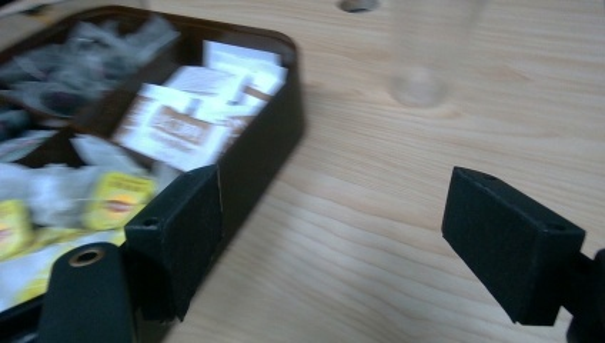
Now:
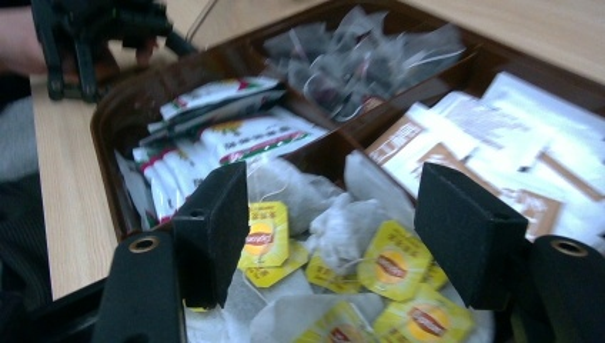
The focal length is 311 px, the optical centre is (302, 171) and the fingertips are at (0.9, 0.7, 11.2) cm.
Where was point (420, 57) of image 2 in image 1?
[147, 48]
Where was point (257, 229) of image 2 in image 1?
out of view
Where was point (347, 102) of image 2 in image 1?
[90, 102]
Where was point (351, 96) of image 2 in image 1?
[91, 96]
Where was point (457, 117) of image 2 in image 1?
[184, 83]
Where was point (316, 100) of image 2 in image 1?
[52, 110]
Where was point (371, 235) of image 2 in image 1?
[90, 189]
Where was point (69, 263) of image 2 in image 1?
out of view
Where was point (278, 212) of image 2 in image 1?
[15, 208]
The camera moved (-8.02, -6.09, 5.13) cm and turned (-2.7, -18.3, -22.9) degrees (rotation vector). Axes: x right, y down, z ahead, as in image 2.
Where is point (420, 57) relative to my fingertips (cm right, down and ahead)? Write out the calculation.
Match in image 1: (147, 48)
Lens distortion: small
Corrected for the turn = (147, 48) rotated by (2.7, 18.3, 22.9) degrees = (310, 11)
Disparity in x = 310 - 420 = -110 px
Pixels from centre = 310 - 302 = 8 px
Depth = (focal length * move right - pixels from centre * move ahead) / disparity = (311 * (-8.02) - 8 * 5.13) / (-110) = (-2494.22 - 41.04) / (-110) = -2535.26 / (-110) = 23.0 cm
Right of the camera = (x - centre x) * depth / focal length = (420 - 302) * 23.0 / 311 = 8.7 cm
Down from the camera = (y - centre y) * depth / focal length = (57 - 171) * 23.0 / 311 = -8.4 cm
Offset = (right, down, depth) - fingertips = (8.7, -8.4, 23.0) - (0.9, 0.7, 11.2) = (7.8, -9.1, 11.8) cm
Between the fingers? no
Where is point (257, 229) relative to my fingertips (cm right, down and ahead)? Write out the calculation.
Match in image 1: out of view, so can't triangulate
Estimated depth ~ 15.4 cm
Right of the camera = (x - centre x) * depth / focal length = (257 - 302) * 15.4 / 311 = -2.2 cm
Down from the camera = (y - centre y) * depth / focal length = (229 - 171) * 15.4 / 311 = 2.9 cm
Offset = (right, down, depth) - fingertips = (-2.2, 2.9, 15.4) - (0.9, 0.7, 11.2) = (-3.1, 2.2, 4.2) cm
Between the fingers? no
